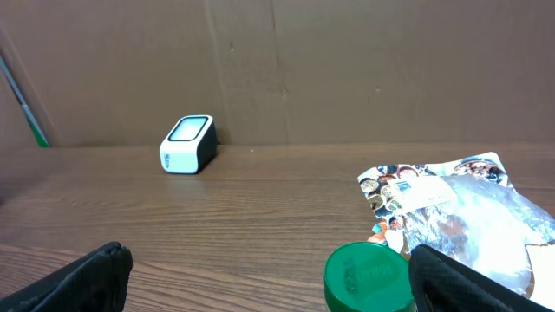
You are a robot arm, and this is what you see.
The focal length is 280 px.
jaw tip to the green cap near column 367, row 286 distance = 135 mm
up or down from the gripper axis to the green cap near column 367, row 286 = down
